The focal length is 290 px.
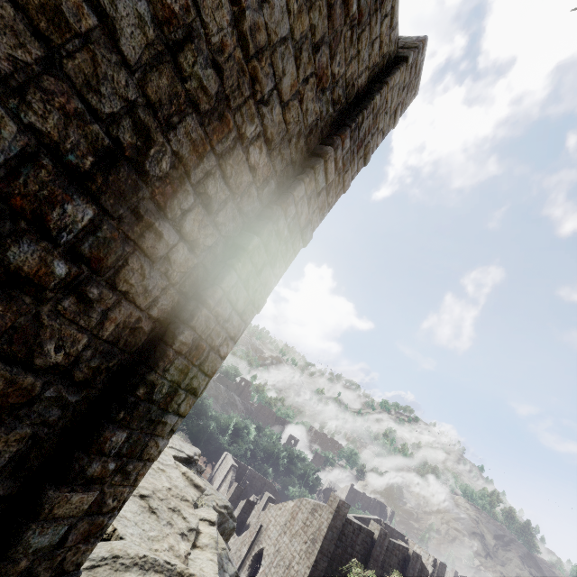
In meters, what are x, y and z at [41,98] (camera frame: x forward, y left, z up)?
(2.02, 1.73, 1.33)

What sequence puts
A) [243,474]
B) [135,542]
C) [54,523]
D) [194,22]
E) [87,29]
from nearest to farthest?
[87,29], [194,22], [54,523], [135,542], [243,474]

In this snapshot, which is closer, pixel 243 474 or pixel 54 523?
pixel 54 523

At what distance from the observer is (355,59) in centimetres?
525

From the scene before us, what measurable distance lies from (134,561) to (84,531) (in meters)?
3.22

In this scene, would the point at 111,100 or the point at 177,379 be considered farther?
the point at 177,379

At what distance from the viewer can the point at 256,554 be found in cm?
2855

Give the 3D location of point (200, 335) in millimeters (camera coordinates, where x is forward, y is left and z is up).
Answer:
(3980, 1213, -653)

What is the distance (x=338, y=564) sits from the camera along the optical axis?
77.6 feet

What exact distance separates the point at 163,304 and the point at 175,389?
1213 millimetres

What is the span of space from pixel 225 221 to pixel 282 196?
3.89 ft

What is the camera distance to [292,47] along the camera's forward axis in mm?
3875

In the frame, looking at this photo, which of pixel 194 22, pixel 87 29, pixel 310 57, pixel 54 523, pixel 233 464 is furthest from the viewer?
pixel 233 464

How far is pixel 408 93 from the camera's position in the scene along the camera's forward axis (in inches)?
289

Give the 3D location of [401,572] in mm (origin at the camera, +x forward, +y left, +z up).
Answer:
(25688, -10074, -25246)

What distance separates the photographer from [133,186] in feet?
9.12

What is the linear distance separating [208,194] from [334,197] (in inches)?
129

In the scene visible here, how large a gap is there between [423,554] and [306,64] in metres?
48.8

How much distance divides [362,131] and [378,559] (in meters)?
32.9

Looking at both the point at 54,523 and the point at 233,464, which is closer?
the point at 54,523

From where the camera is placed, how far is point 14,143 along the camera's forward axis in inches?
78.4

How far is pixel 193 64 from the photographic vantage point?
2848 millimetres

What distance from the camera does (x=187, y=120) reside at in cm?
300
